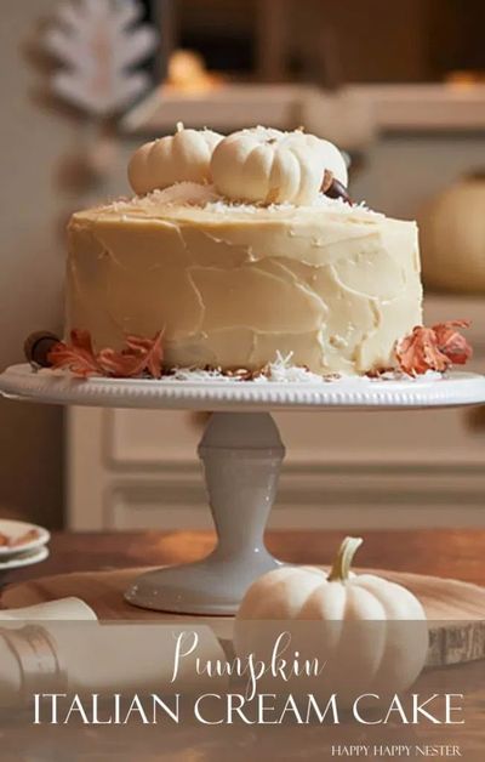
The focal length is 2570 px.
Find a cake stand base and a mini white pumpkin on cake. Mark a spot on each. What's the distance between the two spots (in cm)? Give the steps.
Cake stand base: pixel (234, 519), depth ≈ 161.3 cm
Mini white pumpkin on cake: pixel (274, 166), depth ≈ 156.9 cm
Gap in the image plane ≈ 21.9 cm
Depth gap = 161.3 − 156.9 = 4.4 cm
Total distance = √(gap in the image plane² + depth gap²) = √(21.9² + 4.4²) = 22.3 cm
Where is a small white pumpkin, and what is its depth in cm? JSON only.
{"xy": [338, 625], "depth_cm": 130.7}
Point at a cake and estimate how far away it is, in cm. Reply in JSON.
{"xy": [244, 259], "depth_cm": 158.1}
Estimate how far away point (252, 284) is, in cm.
158.4
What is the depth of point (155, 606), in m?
1.57
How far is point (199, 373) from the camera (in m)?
1.57
